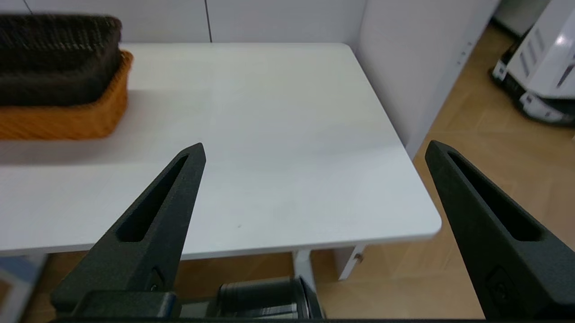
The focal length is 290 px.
- Is pixel <213, 266> farther from the camera than the dark brown basket located at <54, 58>, or is it the other way around?
- pixel <213, 266>
- Let me know the depth of pixel <289, 78>.
- 72.5 cm
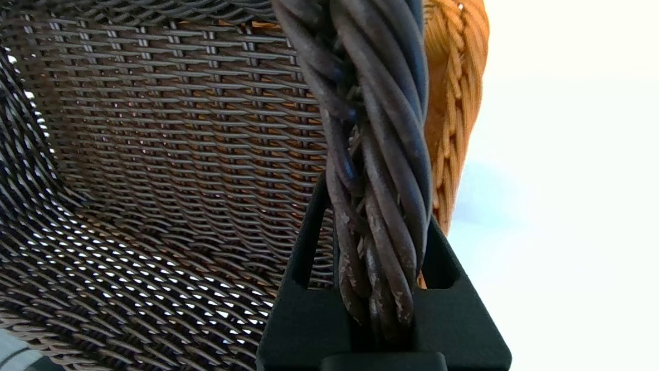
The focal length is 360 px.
- Let me know the depth of pixel <611, 367>.
- 29.2 cm
